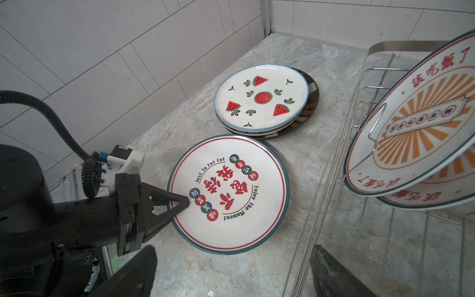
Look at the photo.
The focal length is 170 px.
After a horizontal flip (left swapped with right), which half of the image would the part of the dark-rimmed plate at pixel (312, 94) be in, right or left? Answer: Left.
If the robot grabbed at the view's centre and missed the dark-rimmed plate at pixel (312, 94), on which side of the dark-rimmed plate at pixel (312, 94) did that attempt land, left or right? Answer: Left.
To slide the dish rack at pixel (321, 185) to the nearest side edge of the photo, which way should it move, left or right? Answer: Right.
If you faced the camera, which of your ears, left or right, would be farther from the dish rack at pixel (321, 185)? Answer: Right.
